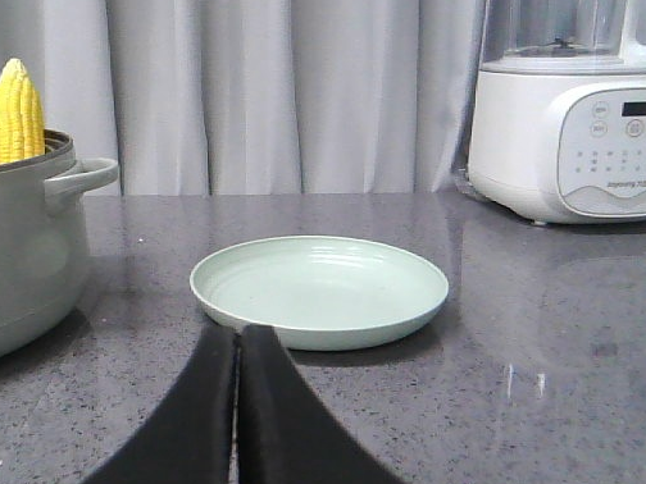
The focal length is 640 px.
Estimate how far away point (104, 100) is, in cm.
85.3
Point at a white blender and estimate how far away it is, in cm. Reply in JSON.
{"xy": [560, 135], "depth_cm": 64.8}
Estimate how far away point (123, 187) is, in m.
0.90
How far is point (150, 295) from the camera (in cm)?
54.1
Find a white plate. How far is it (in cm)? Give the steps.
Location: (332, 292)
Opposite edges: (195, 293), (446, 293)
Apparent span = 446 - 195 = 251 px
Actual span: about 18.7 cm
Depth = focal length * actual span / apparent span = 640 * 18.7 / 251 = 47.7 cm
